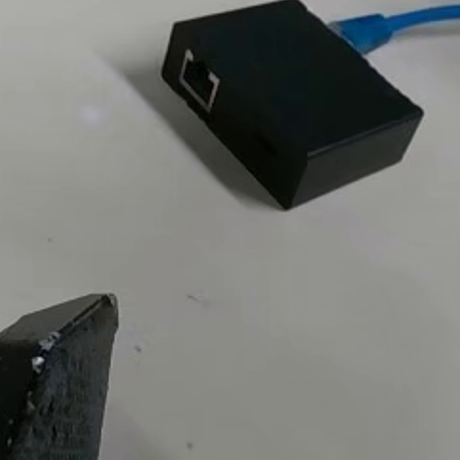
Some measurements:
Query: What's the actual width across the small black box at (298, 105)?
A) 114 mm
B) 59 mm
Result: B) 59 mm
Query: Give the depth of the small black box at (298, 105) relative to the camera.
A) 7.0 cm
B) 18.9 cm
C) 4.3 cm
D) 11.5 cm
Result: B) 18.9 cm
